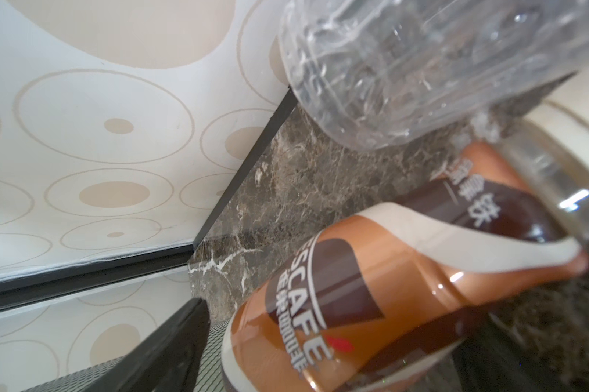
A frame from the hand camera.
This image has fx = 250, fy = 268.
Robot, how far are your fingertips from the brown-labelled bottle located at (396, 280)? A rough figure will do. About 0.04 m.
